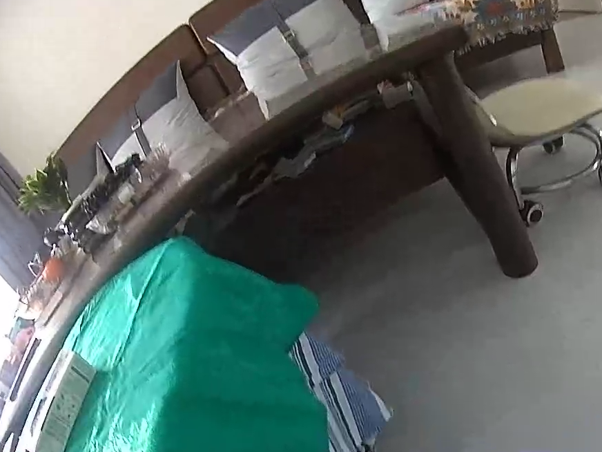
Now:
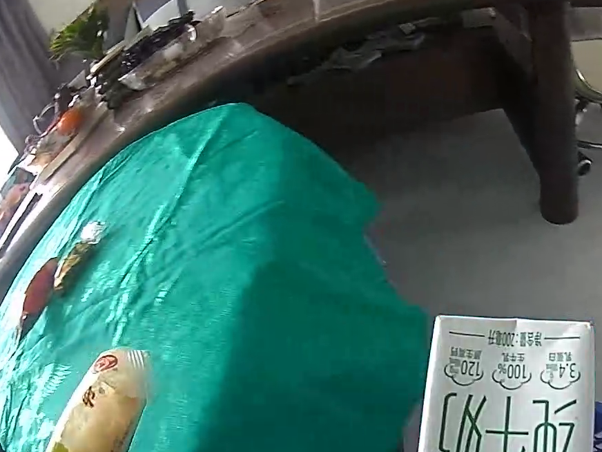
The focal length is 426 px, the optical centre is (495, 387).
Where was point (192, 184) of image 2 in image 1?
[136, 324]
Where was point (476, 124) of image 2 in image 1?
[430, 198]
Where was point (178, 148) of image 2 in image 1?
[131, 290]
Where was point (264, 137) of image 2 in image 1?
[183, 271]
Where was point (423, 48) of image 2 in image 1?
[352, 139]
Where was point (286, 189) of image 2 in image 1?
[193, 318]
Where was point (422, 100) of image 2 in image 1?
[367, 189]
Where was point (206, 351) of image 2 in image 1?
out of view
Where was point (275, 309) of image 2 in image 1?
[181, 427]
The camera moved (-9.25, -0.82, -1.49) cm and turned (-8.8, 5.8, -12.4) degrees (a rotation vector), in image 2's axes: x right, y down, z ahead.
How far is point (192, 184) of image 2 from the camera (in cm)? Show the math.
Match in image 1: (136, 324)
Lens distortion: too large to triangulate
Estimated depth ≈ 25.6 cm
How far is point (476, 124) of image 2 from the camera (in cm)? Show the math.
Match in image 1: (430, 198)
Lens distortion: too large to triangulate
Estimated depth ≈ 92.7 cm
